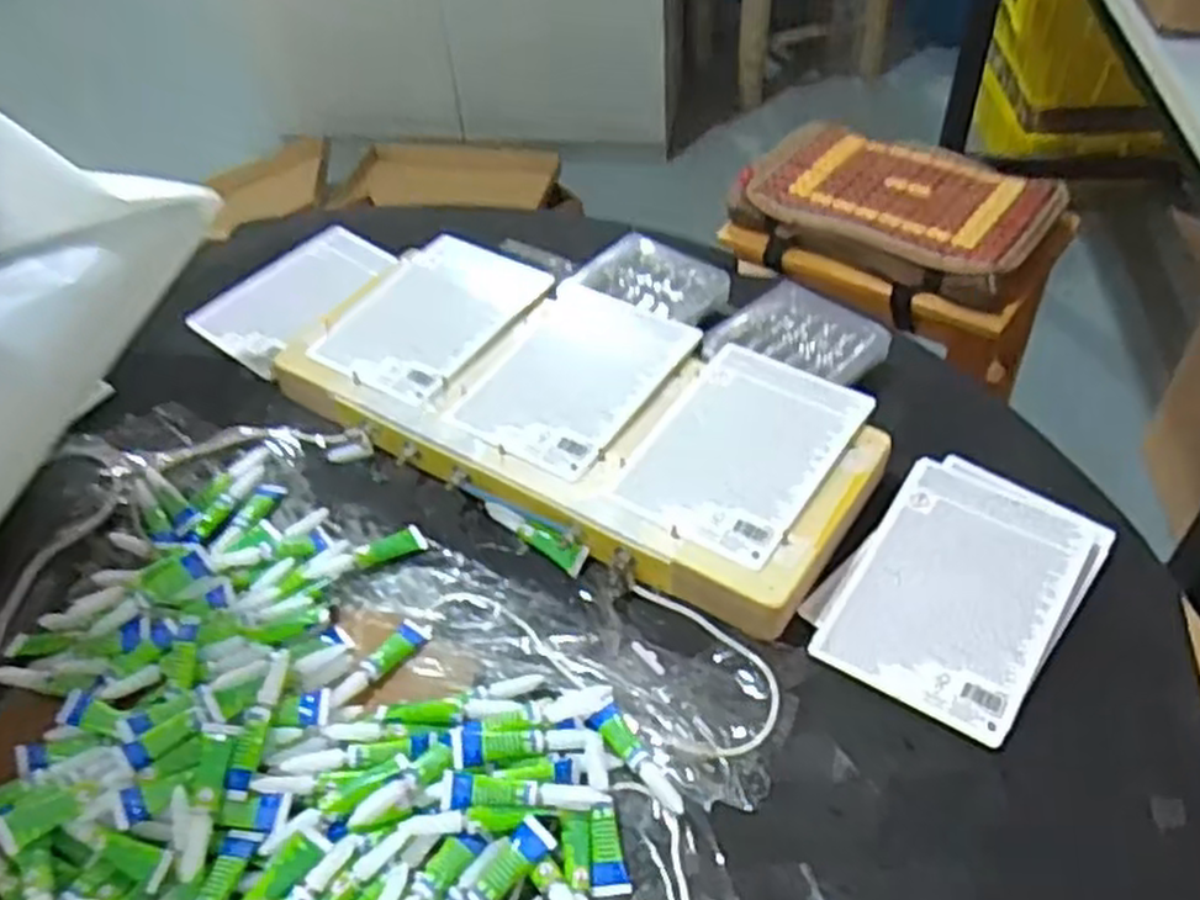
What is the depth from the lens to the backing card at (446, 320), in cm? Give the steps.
Edge pixels: (309, 354), (553, 277)
True size parallel to the image plane ≈ 20.0 cm
Size in pixels = √((553 - 309)² + (354 - 277)²) = 256 px
Focal length ≈ 970 px
Depth = focal length × true size / size in pixels = 970 × 20.0 / 256 = 75.8 cm
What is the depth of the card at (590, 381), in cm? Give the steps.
Edge pixels: (449, 419), (700, 332)
True size parallel to the image plane ≈ 19.2 cm
Size in pixels = √((700 - 449)² + (419 - 332)²) = 266 px
Depth = focal length × true size / size in pixels = 970 × 19.2 / 266 = 70.0 cm
